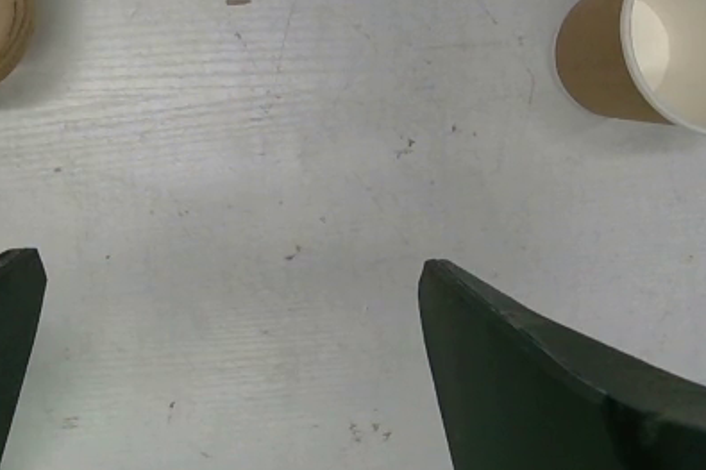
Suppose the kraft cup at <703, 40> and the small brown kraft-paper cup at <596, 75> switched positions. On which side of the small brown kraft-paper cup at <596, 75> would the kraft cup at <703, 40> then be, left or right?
Left.

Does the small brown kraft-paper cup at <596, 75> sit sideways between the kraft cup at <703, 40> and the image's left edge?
Yes.

